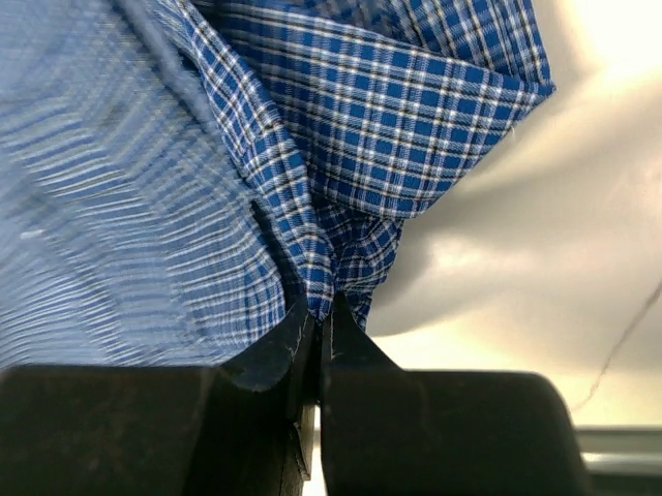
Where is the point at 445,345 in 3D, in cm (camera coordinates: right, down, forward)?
(4.7, 4.5, 18.1)

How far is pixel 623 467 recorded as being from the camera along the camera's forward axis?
0.170m

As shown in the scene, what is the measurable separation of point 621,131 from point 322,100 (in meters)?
0.092

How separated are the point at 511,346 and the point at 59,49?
0.775 feet

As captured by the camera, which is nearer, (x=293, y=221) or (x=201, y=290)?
(x=293, y=221)

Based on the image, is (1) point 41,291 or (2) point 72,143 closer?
(2) point 72,143

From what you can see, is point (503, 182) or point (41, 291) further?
point (41, 291)

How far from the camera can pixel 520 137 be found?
0.130 meters

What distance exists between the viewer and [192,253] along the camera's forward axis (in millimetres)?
205

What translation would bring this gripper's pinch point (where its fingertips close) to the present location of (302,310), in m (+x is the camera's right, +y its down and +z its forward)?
(-0.005, 0.000, -0.033)

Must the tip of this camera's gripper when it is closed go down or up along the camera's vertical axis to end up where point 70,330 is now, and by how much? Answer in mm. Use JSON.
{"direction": "down", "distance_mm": 37}

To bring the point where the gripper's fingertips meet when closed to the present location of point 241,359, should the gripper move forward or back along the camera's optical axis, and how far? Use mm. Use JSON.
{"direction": "back", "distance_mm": 67}

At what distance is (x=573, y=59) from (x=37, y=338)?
0.340m

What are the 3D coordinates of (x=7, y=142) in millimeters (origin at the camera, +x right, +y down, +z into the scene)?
(-173, -54, 209)

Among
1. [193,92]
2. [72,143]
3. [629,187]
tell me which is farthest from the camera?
[72,143]

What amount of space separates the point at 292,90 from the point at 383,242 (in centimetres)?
6.2

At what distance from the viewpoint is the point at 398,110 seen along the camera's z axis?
0.416 feet

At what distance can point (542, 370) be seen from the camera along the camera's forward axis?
0.542 ft

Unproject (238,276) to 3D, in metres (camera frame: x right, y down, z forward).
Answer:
(-0.049, 0.015, 0.197)

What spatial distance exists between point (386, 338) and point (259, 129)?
113mm

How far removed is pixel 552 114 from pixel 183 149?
5.80 inches

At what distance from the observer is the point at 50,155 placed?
0.206 meters

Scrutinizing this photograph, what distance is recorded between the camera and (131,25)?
167mm

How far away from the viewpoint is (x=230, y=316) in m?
0.207

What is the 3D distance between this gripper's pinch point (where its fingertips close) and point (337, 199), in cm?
3.6

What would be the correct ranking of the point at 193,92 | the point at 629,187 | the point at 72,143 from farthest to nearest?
1. the point at 72,143
2. the point at 193,92
3. the point at 629,187

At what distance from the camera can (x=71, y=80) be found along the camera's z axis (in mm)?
185
